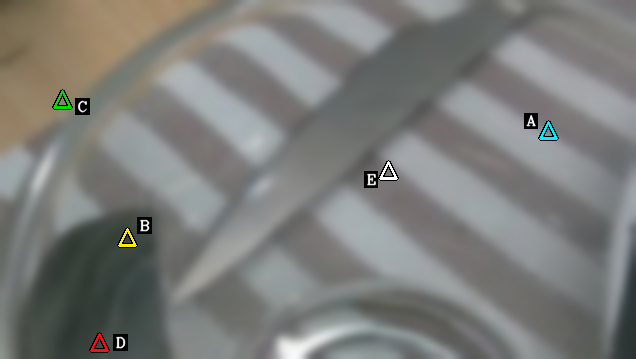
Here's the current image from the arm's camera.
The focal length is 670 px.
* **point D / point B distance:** 1.7 centimetres
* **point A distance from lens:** 15.3 centimetres
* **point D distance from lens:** 9.2 centimetres
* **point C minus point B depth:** 7.3 centimetres
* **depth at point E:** 15.9 centimetres
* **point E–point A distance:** 3.8 centimetres
